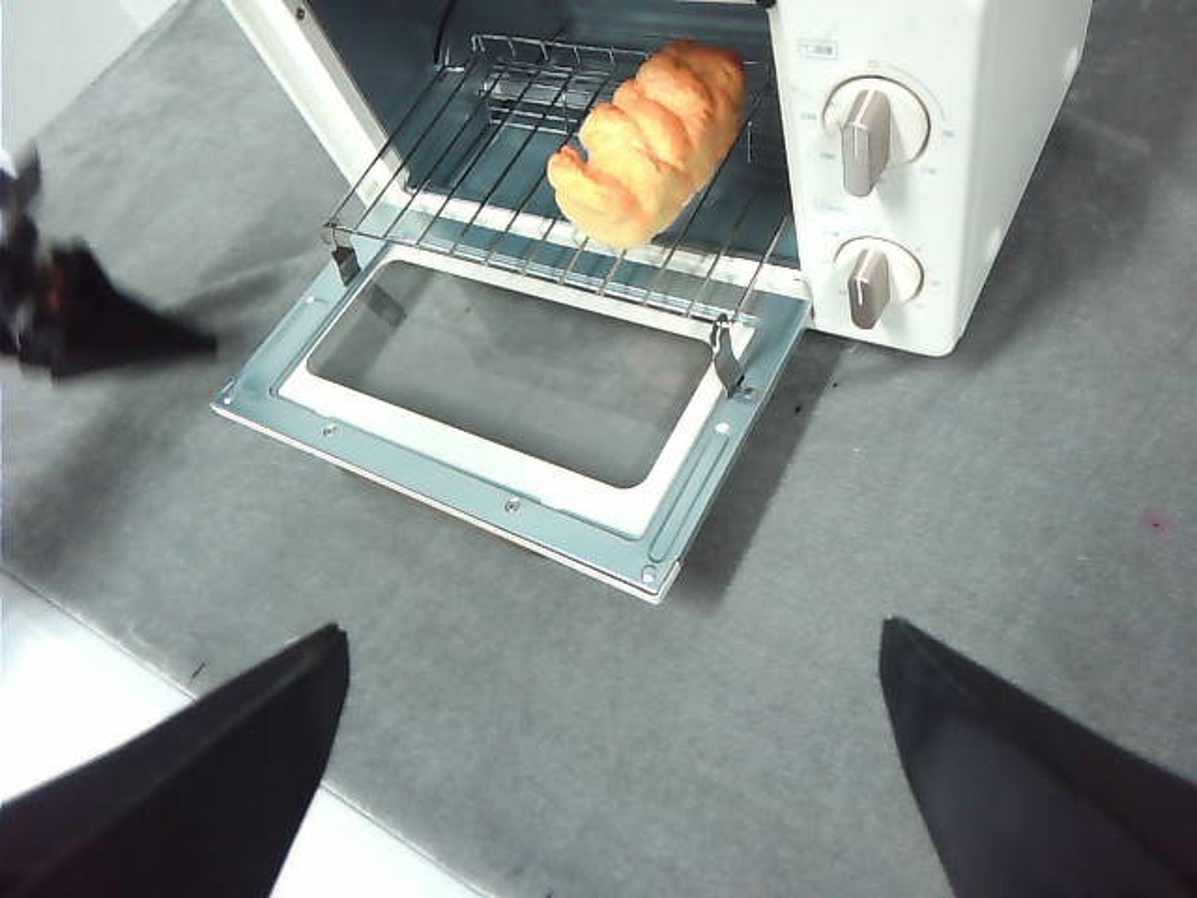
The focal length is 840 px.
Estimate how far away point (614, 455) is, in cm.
43.8
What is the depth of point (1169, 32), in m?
0.478
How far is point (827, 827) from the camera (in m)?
0.320
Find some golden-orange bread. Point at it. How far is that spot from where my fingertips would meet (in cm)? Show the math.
Where the fingertips would meet: at (620, 648), depth ~ 12.3 cm
Golden-orange bread: at (659, 141), depth ~ 36.8 cm
Ahead = object depth - fingertip depth = 36.8 - 12.3 = 24.5 cm
Right of the fingertips ~ 1.9 cm
Down from the fingertips ~ -16.3 cm
Distance = sqrt(ahead**2 + right**2 + down**2) = sqrt(24.5**2 + 1.9**2 + (-16.3)**2) = 29.5 cm
